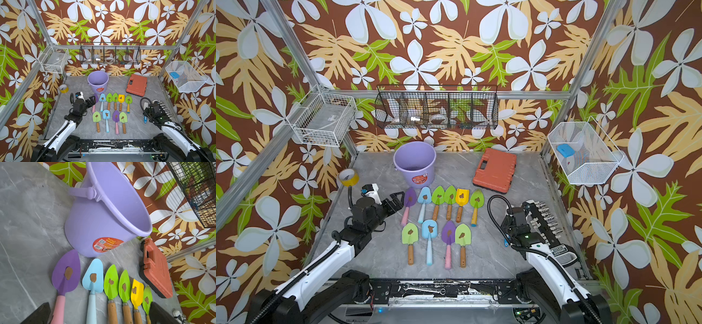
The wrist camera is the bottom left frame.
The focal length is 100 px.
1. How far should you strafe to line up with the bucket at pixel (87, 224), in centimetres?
Left 2 centimetres.
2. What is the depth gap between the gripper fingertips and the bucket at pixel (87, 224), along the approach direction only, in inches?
Roughly 6 inches.
